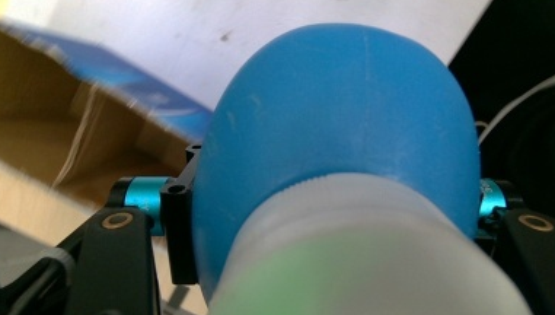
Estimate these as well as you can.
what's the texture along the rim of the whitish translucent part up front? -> fine ridges
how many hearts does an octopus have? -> An octopus has three hearts.
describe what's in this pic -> A close-up of a rounded blue object with a whitish translucent part in front, between black gripper parts with teal fittings, with a cardboard box on the left.
Distance from the bottle seen at <341, 126> to the open box seen at <63, 133> (centimeters)? -> 36.6 cm
Depth reading at the open box seen at <63, 133> (centimeters)? -> 34.6 cm
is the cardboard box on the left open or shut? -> The cardboard box is open.
ok so the bottle seen at <341, 126> and the point at <526, 113>, which one is further away from the camera in this shot -> the point at <526, 113>
Which of the point at <88, 118> and the point at <459, 38> is at the greater distance from the camera? -> the point at <459, 38>
